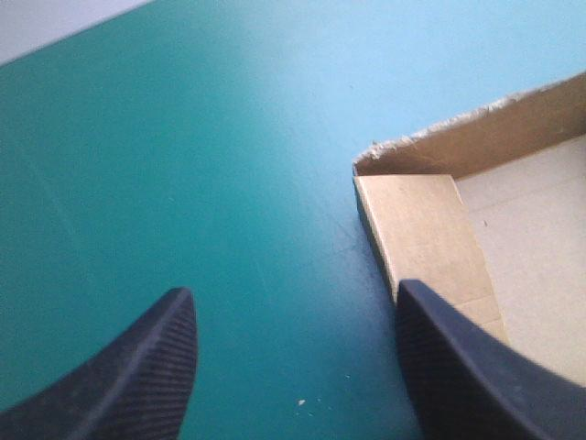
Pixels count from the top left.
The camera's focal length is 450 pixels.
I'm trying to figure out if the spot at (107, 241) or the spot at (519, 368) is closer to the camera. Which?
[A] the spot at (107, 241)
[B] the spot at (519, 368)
B
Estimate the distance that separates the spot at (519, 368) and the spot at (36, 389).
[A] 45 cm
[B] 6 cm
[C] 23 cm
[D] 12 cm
A
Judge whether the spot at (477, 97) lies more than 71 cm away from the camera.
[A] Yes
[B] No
B
